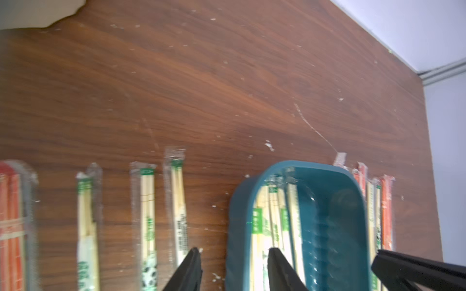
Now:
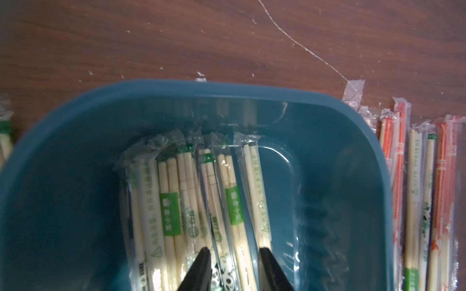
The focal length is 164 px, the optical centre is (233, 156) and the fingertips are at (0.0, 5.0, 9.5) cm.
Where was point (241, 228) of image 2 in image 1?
[287, 233]
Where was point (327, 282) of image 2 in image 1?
[330, 267]
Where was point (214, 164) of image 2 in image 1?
[277, 194]
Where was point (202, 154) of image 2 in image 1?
[271, 187]
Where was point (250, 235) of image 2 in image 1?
[291, 238]
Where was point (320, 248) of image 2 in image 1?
[325, 247]
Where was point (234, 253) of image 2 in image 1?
[284, 248]
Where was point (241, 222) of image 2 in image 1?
[287, 229]
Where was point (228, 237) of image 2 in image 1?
[282, 238]
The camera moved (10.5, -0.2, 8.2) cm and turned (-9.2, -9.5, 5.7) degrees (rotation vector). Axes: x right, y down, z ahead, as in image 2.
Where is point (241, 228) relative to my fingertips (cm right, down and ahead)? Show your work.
Match in image 1: (287, 233)
Lens distortion: small
Without the rotation = (287, 233) rotated by (9.2, 9.5, -5.7) degrees = (321, 200)
Parallax in x = 321 - 241 = 80 px
Pixels from centre = 321 - 233 = 88 px
Depth = (focal length · move right - pixels from centre · move ahead) / parallax = (164 · 10.5 - 88 · 8.2) / 80 = (1722 - 721.6) / 80 = 1000.4 / 80 = 12.5 cm
Right of the camera ≈ 0.6 cm
Down from the camera ≈ 5.1 cm
Offset = (right, down, depth) - fingertips = (0.6, 5.1, 12.5) - (0.0, 5.0, 9.5) = (0.6, 0.1, 3.0) cm
Between the fingers? no
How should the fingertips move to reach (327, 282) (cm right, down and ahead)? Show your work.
Match in image 1: (330, 267)
Lens distortion: small
Without the rotation = (330, 267) rotated by (9.2, 9.5, -5.7) degrees = (370, 231)
Parallax in y = 231 - 282 = -51 px
Pixels from centre = 231 - 156 = 75 px
Depth = (focal length · move down - pixels from centre · move ahead) / parallax = (164 · (-0.2) - 75 · 8.2) / (-51) = (-32.8 - 615) / (-51) = -647.8 / (-51) = 12.7 cm
Right of the camera ≈ 7.4 cm
Down from the camera ≈ 9.1 cm
Offset = (right, down, depth) - fingertips = (7.4, 9.1, 12.7) - (0.0, 5.0, 9.5) = (7.4, 4.1, 3.2) cm
Between the fingers? no
